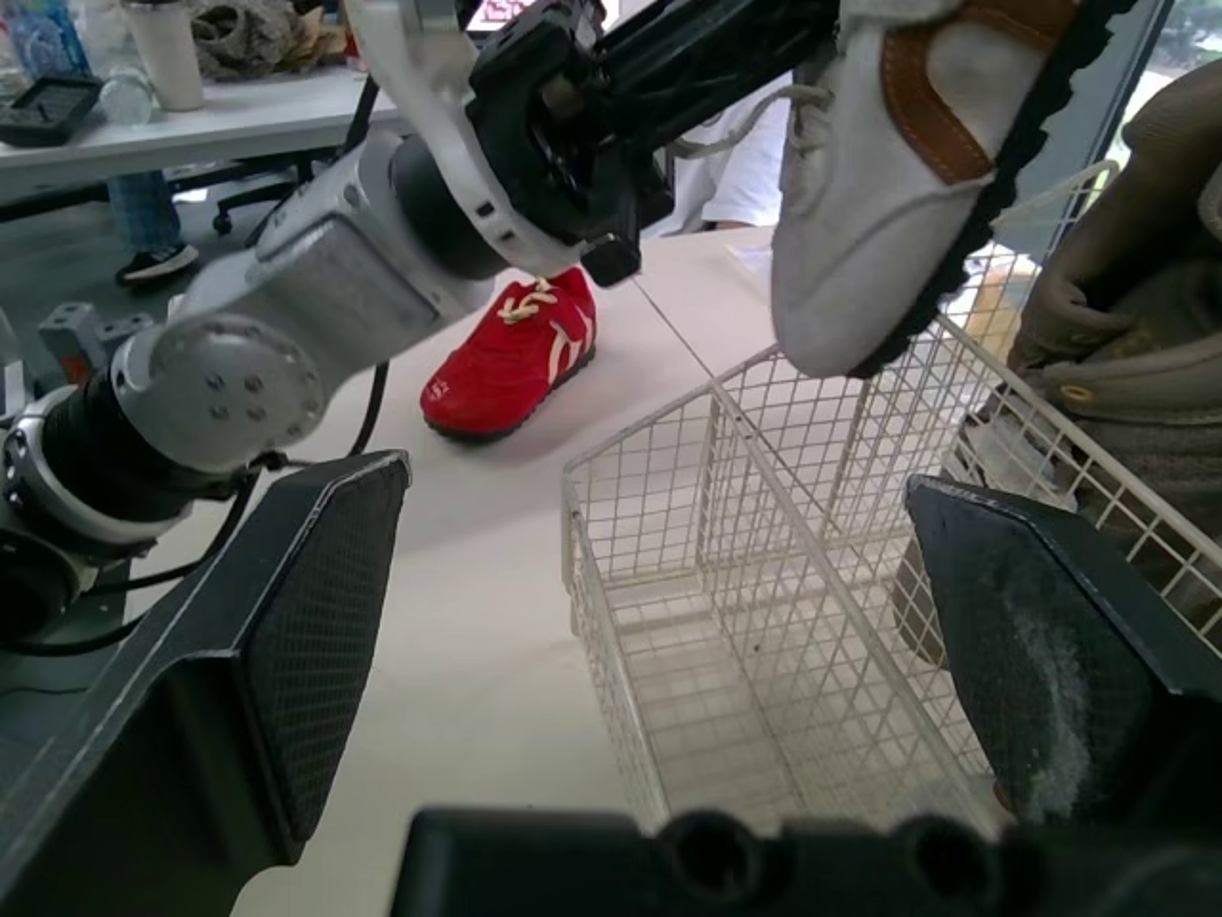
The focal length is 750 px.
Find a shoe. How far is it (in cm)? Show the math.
Pixel: (531, 342)
Opposite edges: (480, 324), (549, 392)
Span in the image = √((549 − 480)² + (392 − 324)²) = 97 px
Real span ≈ 6.6 cm
Depth = focal length × real span ÷ span in the image = 750 × 6.6 ÷ 97 = 51.0 cm
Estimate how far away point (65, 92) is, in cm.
99.5
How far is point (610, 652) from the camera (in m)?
0.248
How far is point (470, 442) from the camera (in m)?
0.480
